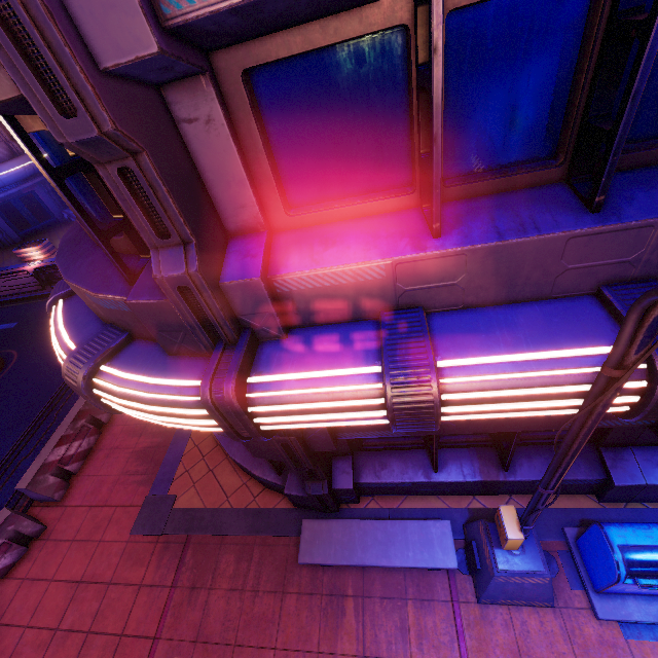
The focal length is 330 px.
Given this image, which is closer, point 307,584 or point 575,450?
point 575,450

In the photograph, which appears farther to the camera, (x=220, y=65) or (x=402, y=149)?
(x=402, y=149)

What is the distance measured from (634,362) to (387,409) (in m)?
1.62

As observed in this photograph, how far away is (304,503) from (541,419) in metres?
4.40

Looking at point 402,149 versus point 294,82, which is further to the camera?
point 402,149

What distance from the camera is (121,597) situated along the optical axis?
6.19 meters

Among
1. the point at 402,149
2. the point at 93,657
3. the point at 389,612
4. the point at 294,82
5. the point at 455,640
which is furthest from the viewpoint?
the point at 93,657

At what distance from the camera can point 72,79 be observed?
1.76 m

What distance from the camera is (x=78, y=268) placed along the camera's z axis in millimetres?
3910

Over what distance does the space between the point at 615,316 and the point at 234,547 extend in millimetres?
7061

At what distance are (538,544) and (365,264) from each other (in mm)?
4802

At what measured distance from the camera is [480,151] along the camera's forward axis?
2768 millimetres

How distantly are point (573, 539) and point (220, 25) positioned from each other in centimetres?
763

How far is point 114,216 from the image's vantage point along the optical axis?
315 cm

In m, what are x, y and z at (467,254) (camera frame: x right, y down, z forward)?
(1.12, -0.60, 2.66)

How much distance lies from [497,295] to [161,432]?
29.2ft

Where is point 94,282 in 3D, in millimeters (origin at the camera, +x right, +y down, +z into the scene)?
(-2566, -511, 3594)

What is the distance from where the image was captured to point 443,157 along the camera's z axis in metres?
2.82

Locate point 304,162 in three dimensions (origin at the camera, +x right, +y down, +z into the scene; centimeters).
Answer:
(-21, -148, 292)

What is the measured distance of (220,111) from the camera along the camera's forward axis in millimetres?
2434

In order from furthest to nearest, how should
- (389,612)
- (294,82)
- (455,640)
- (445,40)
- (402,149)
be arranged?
(389,612), (455,640), (402,149), (294,82), (445,40)

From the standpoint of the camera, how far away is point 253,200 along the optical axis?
289 centimetres

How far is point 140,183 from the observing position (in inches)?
91.9
